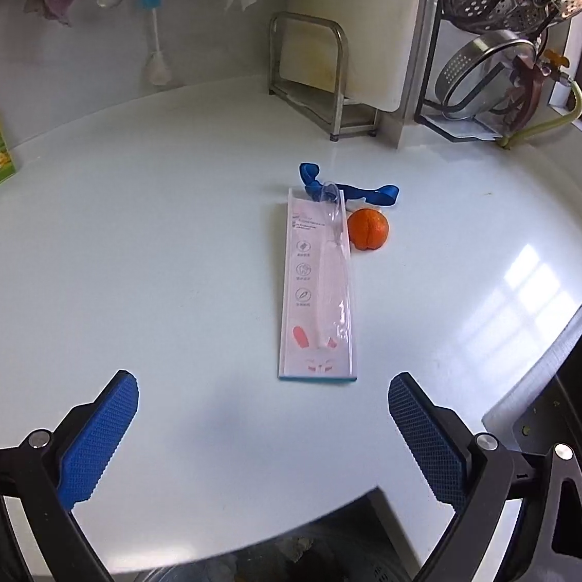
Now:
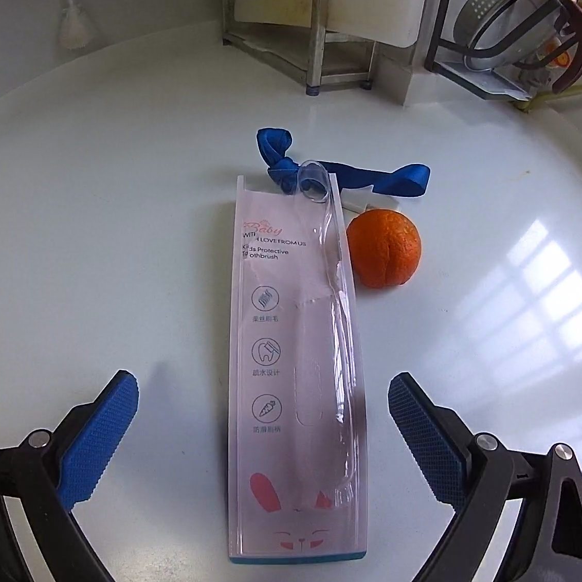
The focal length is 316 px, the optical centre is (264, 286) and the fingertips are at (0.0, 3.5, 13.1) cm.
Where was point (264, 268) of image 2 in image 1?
[303, 233]
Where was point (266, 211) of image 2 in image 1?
[303, 208]
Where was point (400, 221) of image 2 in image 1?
[376, 213]
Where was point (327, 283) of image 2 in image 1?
[336, 241]
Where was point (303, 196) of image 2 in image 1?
[325, 202]
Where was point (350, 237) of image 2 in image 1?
[349, 222]
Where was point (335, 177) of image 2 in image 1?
[343, 192]
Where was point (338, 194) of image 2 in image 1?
[343, 201]
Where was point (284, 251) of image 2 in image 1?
[313, 226]
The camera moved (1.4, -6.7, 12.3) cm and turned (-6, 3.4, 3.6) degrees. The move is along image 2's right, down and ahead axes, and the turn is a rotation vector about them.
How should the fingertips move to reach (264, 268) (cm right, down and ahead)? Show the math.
Same point in image 1: (303, 233)
Lens distortion: small
With the camera's turn undone = (303, 233) rotated by (6, -3.4, -3.6) degrees = (280, 197)
Parallax in y = 197 - 268 = -71 px
Pixels from centre = 197 - 286 = -89 px
Depth = (focal length * move down - pixels from centre * move ahead) / parallax = (316 * (-6.7) - (-89) * 12.3) / (-71) = (-2117.2 - (-1094.7)) / (-71) = -1022.5 / (-71) = 14.4 cm
Right of the camera = (x - centre x) * depth / focal length = (264 - 264) * 14.4 / 316 = 0.0 cm
Down from the camera = (y - centre y) * depth / focal length = (268 - 286) * 14.4 / 316 = -0.8 cm
From the fingertips = (right, down, depth) - fingertips = (0.0, -0.8, 14.4) - (0.0, 3.5, 13.1) = (0.0, -4.3, 1.3) cm
Between the fingers? no
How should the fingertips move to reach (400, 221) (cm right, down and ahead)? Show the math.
Same point in image 1: (376, 213)
Lens distortion: large, but it mostly cancels out here
With the camera's turn undone = (376, 213) rotated by (6, -3.4, -3.6) degrees = (353, 172)
Parallax in y = 172 - 221 = -49 px
Pixels from centre = 172 - 286 = -114 px
Depth = (focal length * move down - pixels from centre * move ahead) / parallax = (316 * (-6.7) - (-114) * 12.3) / (-49) = (-2117.2 - (-1402.2)) / (-49) = -715 / (-49) = 14.6 cm
Right of the camera ~ 6.9 cm
Down from the camera ~ -3.3 cm
From the fingertips = (right, down, depth) - fingertips = (6.9, -3.3, 14.6) - (0.0, 3.5, 13.1) = (6.9, -6.8, 1.5) cm
Between the fingers? no
